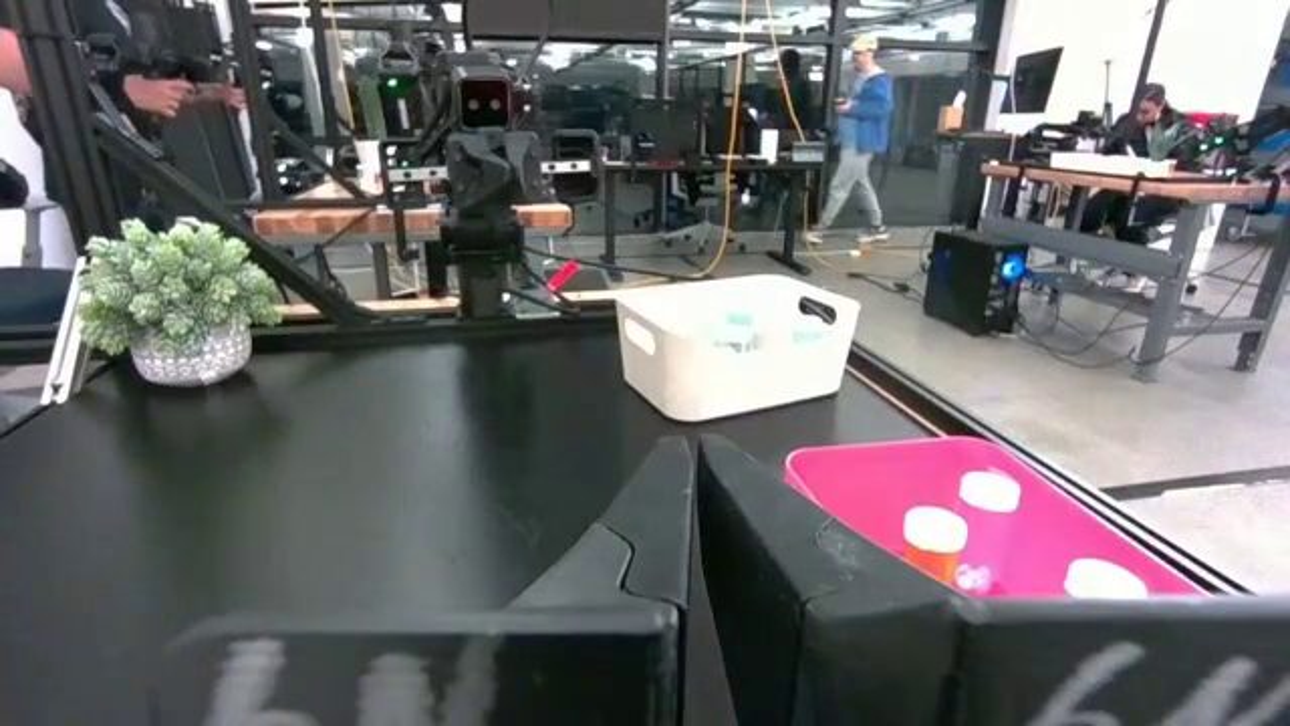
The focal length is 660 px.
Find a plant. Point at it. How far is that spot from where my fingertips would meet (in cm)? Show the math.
Where the fingertips would meet: at (705, 469), depth ≈ 10.9 cm
Plant: at (172, 285), depth ≈ 54.0 cm
Ahead = object depth − fingertip depth = 54.0 − 10.9 = 43.1 cm
Right of the fingertips ≈ -40.2 cm
Down from the fingertips ≈ -7.9 cm
Distance = √(ahead² + right² + down²) = √(43.1² + (-40.2)² + (-7.9)²) = 59.5 cm
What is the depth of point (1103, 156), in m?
3.306
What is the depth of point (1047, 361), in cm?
316.4
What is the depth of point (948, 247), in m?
3.674
